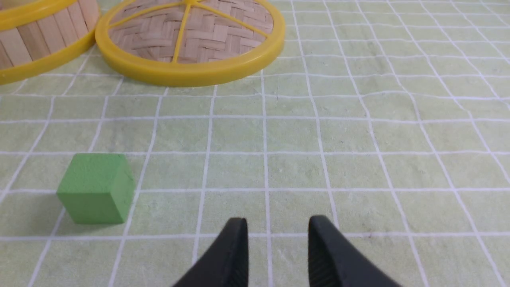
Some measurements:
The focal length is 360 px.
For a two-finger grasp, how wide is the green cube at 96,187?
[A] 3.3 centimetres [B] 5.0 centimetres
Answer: [B]
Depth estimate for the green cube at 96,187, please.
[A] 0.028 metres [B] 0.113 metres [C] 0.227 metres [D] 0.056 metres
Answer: [C]
